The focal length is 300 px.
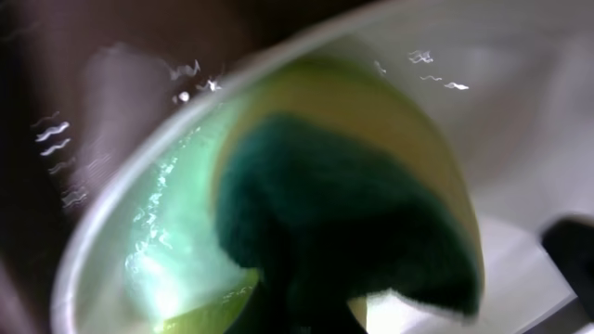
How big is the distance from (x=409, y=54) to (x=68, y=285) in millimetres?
119

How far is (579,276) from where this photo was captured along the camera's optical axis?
4.64 inches

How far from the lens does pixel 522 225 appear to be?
13.1 centimetres

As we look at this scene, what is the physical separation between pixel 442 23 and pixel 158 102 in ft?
0.234

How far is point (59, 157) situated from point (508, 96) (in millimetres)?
123

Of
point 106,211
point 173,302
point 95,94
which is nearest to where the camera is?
point 95,94

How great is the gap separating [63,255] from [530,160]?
0.154 meters

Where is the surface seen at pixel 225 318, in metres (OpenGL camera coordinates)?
(-0.025, -0.053, -0.105)

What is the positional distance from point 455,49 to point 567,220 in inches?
3.81

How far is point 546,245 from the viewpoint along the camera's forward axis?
128mm

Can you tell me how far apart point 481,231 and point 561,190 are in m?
0.037

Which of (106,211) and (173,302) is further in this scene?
(173,302)

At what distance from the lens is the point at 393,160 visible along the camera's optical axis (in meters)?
0.087

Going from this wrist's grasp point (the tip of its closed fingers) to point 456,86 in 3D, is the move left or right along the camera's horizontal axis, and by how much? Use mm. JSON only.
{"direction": "right", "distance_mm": 47}

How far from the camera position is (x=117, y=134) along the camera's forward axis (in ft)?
0.230

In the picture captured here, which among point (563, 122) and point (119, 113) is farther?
point (563, 122)

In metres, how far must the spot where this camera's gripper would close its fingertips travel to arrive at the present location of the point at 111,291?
0.059

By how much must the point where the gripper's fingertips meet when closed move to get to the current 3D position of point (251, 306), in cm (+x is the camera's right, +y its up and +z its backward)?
(-1.0, 0.3, 2.8)

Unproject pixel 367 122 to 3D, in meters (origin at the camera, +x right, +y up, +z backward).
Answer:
(0.019, 0.013, -0.085)

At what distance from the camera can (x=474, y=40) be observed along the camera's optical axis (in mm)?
79

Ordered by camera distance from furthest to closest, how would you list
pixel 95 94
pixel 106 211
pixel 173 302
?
pixel 173 302, pixel 106 211, pixel 95 94

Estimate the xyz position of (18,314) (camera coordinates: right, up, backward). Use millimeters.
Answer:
(-82, -43, -88)

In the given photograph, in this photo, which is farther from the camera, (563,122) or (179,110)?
(563,122)

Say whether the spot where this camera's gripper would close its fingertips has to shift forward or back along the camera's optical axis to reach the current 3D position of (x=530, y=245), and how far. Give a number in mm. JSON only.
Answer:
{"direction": "forward", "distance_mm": 47}

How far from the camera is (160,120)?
0.071 meters

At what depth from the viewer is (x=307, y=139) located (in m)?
0.081

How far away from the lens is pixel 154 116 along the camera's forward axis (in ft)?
0.231
